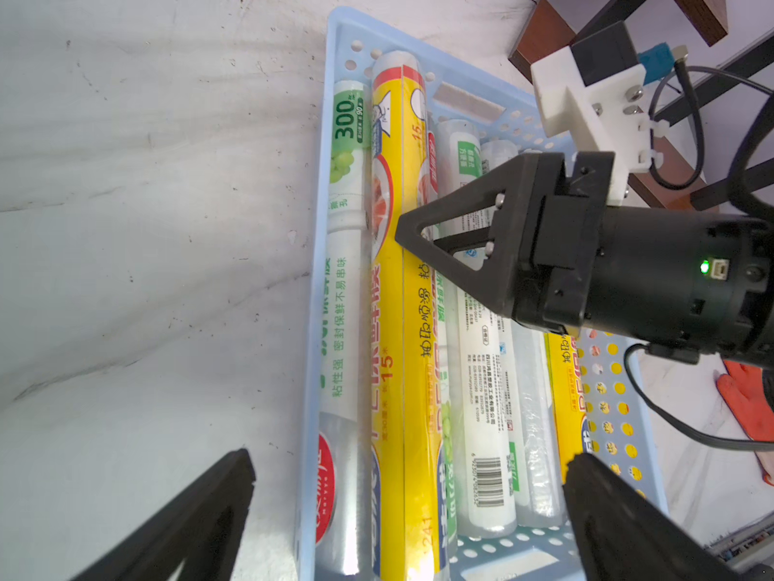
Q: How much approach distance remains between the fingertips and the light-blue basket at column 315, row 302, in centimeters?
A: The light-blue basket at column 315, row 302: 7.9 centimeters.
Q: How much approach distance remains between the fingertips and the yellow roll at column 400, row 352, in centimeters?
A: The yellow roll at column 400, row 352: 8.2 centimeters.
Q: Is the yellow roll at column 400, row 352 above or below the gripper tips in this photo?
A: The yellow roll at column 400, row 352 appears above the gripper tips in the photo.
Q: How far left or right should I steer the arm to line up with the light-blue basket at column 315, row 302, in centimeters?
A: 4.9 centimeters to the left.
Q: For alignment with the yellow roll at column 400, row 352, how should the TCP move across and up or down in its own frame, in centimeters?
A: It's 0.8 centimeters to the left and 2.3 centimeters down in the gripper's frame.
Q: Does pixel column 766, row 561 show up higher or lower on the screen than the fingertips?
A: In the camera image, pixel column 766, row 561 appears lower than the fingertips.
